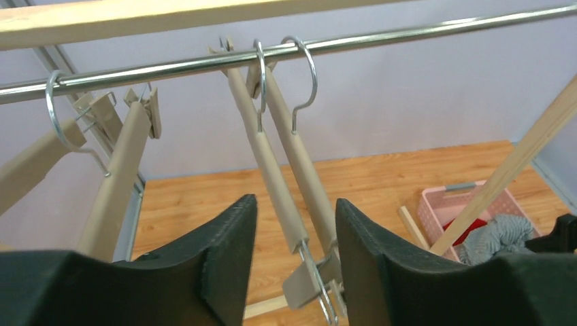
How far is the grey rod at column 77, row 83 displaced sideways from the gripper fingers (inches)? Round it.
Left 5 in
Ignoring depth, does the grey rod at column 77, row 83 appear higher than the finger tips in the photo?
Yes
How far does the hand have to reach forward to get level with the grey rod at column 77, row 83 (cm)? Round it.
6 cm
